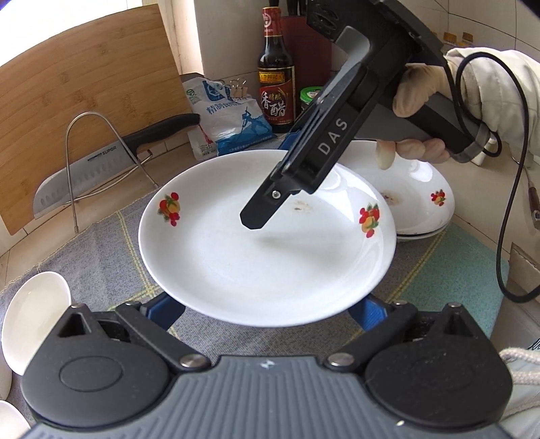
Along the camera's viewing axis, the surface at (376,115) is 150 mm out.
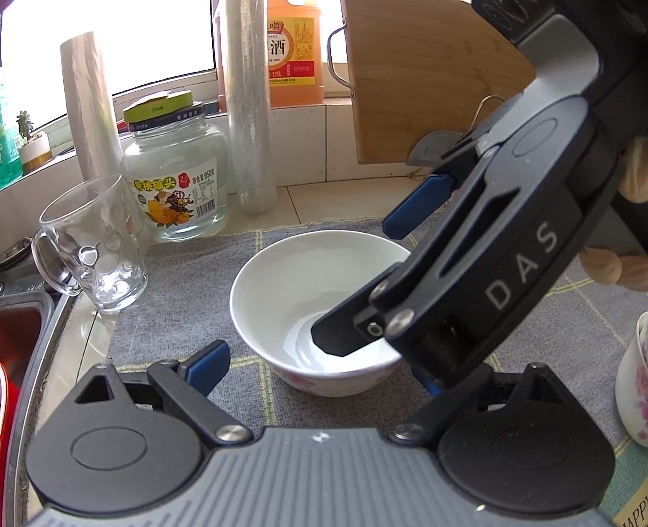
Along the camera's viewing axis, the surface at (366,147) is 303 mm out.
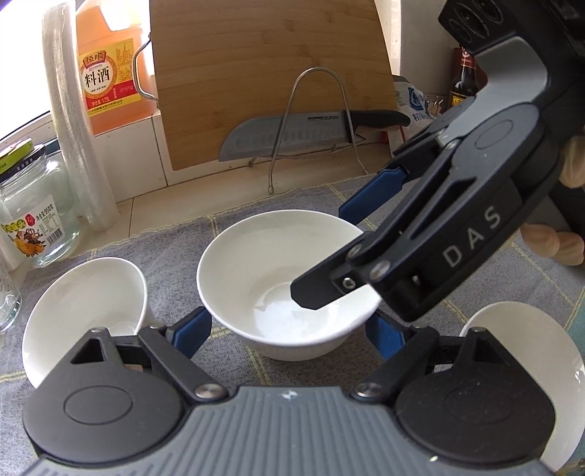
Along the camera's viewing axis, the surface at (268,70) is 285 mm out.
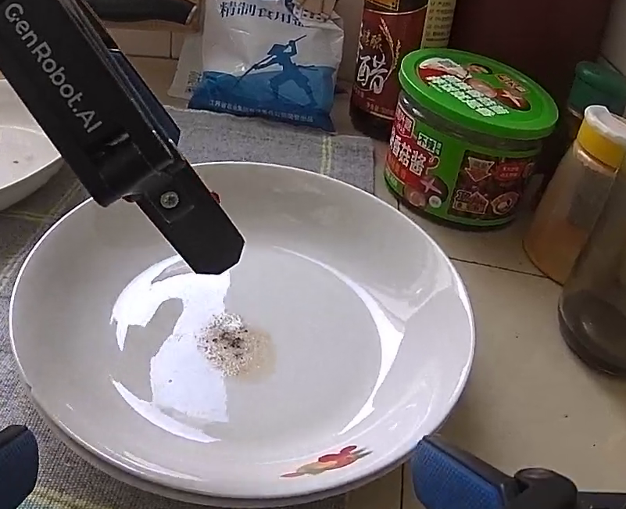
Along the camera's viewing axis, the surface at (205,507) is 190 mm out.
